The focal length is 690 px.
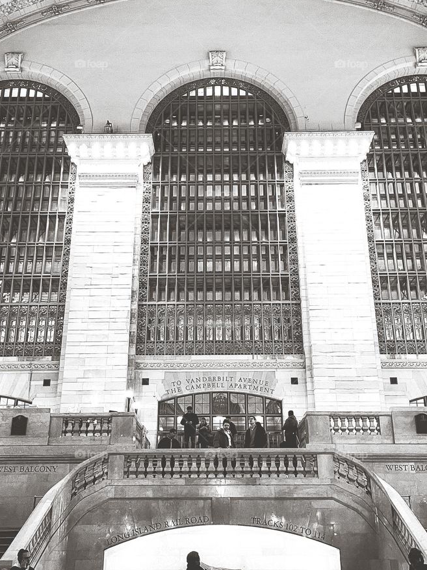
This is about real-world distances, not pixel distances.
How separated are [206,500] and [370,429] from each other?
4.18 m

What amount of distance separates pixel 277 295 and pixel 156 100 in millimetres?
7902

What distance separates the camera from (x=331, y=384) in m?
19.2

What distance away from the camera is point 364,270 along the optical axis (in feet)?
67.4

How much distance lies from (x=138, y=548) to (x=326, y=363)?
9.05 m

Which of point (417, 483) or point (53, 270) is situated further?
point (53, 270)

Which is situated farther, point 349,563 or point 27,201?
point 27,201

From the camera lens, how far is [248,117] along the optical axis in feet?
76.8

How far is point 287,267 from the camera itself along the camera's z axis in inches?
836

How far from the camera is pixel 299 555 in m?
11.8

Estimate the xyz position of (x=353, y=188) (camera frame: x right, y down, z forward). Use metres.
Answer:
(4.36, -3.01, 21.58)

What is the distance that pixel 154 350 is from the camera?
65.9 ft

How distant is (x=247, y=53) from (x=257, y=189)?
196 inches

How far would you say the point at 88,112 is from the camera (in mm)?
22701

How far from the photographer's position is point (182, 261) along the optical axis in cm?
2142

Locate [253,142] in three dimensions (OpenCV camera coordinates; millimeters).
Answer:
(1316, -4722, 22988)

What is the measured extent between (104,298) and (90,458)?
8.44 metres

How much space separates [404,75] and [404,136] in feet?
7.80

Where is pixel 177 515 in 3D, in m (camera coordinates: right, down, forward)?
(-0.63, 3.99, 11.96)

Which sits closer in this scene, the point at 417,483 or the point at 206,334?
the point at 417,483

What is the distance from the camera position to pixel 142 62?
23388mm
